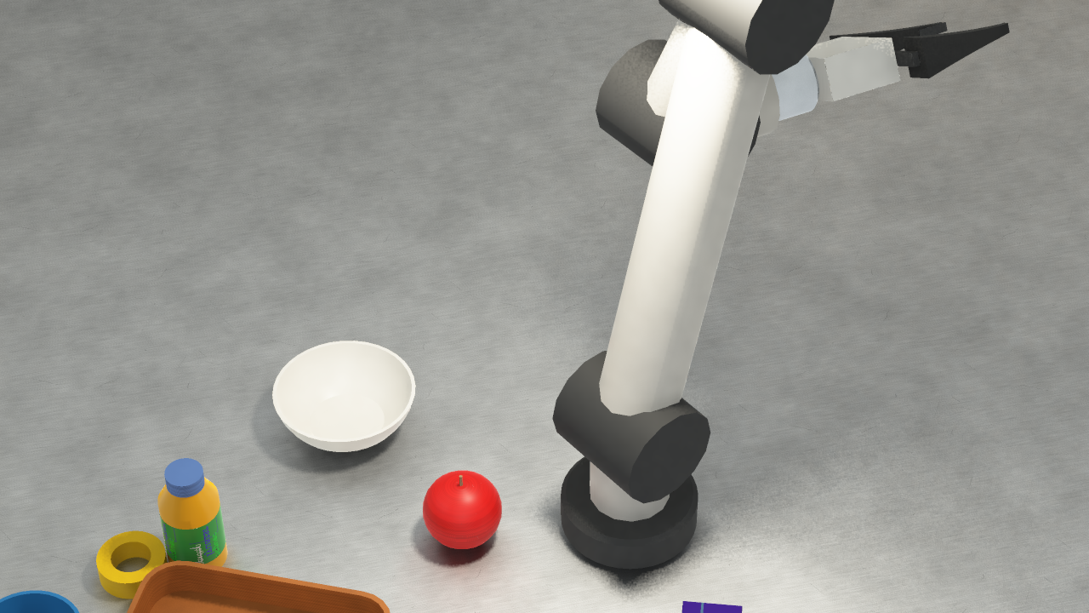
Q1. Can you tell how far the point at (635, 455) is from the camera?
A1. approx. 1.75 meters

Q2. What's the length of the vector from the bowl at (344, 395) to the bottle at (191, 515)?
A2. approx. 0.23 meters

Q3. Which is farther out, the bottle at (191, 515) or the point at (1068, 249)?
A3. the point at (1068, 249)

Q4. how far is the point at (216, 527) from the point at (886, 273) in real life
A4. approx. 0.67 meters

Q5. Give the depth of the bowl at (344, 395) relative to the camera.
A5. approx. 1.98 meters

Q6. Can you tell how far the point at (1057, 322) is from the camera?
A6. approx. 2.05 meters

